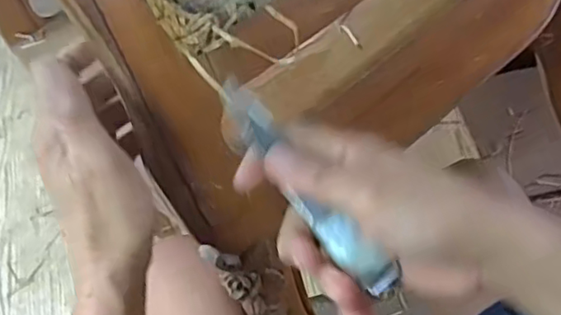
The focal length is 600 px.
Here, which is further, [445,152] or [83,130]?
[445,152]

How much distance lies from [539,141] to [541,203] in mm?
107

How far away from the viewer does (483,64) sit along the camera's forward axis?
0.518 metres

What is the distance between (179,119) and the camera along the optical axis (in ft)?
1.177

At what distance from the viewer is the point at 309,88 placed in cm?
43.9

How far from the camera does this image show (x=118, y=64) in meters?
0.328

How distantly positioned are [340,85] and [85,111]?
19.3cm

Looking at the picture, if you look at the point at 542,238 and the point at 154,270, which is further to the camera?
the point at 154,270

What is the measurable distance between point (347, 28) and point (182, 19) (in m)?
0.191

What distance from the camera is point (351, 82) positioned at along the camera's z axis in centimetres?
43.3

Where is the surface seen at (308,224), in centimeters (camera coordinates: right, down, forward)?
(1.5, 3.6, 32.1)

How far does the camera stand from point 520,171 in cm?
103.3

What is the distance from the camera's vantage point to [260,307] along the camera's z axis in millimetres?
465

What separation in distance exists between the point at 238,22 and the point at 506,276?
0.207 m

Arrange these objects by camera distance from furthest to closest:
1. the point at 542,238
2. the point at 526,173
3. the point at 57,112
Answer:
1. the point at 526,173
2. the point at 57,112
3. the point at 542,238

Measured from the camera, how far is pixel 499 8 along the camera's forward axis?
49.1cm

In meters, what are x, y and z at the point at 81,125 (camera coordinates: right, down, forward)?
(-0.103, -0.016, 0.307)

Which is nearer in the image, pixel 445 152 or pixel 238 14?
pixel 238 14

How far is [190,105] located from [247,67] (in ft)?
0.135

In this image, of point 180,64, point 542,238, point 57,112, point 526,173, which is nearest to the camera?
point 542,238

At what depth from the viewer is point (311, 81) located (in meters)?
0.444

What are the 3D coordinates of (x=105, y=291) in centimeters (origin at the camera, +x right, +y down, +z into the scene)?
(-9.1, 7.0, 31.2)

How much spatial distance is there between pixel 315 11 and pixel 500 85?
0.768 m
